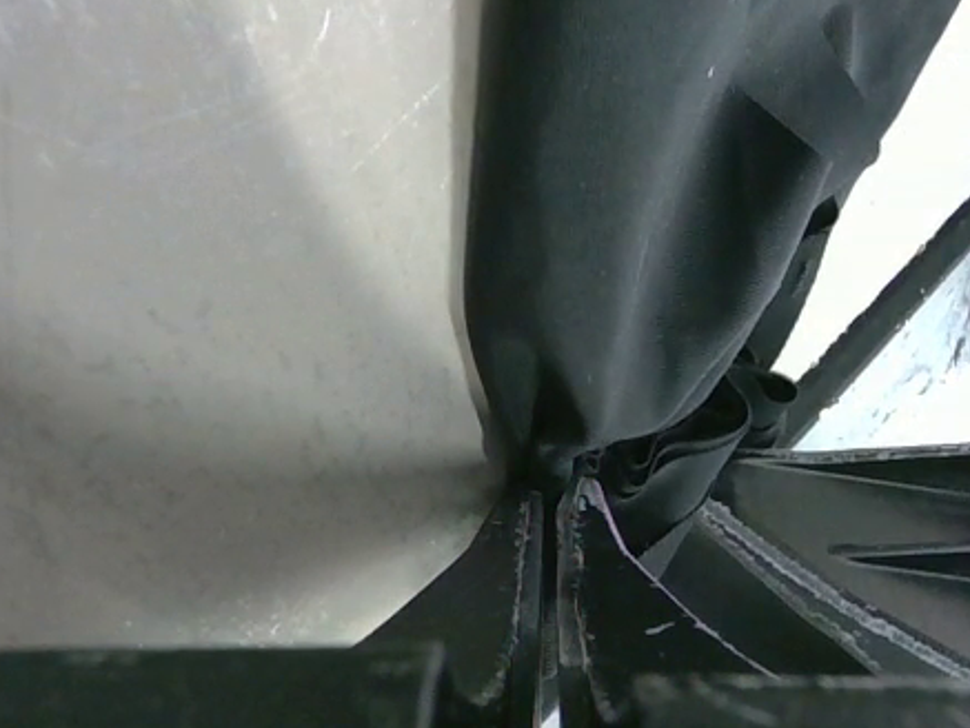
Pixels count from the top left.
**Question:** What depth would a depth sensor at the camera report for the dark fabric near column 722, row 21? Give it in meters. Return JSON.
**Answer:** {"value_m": 0.106}

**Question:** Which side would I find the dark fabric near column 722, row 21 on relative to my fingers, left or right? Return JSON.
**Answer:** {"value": "right"}

